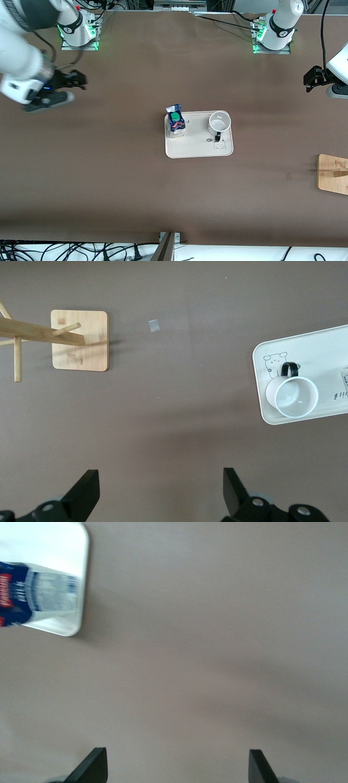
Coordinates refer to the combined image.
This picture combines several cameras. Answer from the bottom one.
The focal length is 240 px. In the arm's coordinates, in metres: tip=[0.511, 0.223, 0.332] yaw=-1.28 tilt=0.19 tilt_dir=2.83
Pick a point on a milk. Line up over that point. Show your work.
Milk: at (33, 588)
Where the gripper would land: (207, 652)
Error right in the image ≈ -0.258 m
Error up in the image ≈ 0.123 m
Image right, in the arm's axes = (cos(yaw), sin(yaw)) = (cos(-1.28), sin(-1.28)) = (0.287, -0.958)
Image up, in the arm's axes = (-sin(yaw), cos(yaw)) = (0.958, 0.287)
Move = error right × image right + error up × image up = -0.258 × (0.287, -0.958) + 0.123 × (0.958, 0.287) = (0.044, 0.282) m
New position = tip + move = (0.511, 0.223) + (0.044, 0.282) = (0.555, 0.505) m
Length of the move = √(0.044² + 0.282²) = 0.285 m
Lined up before the move (within 0.02 m)? 0.285 ≥ 0.02, so no
